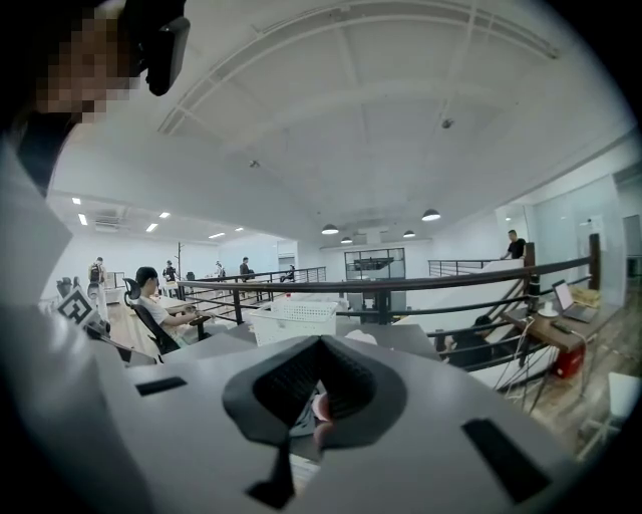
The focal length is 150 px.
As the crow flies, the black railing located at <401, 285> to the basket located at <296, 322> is 0.75 m.
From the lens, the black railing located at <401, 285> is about 0.94 m away.
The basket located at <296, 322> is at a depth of 0.54 m.
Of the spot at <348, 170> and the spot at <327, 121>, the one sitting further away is the spot at <348, 170>.
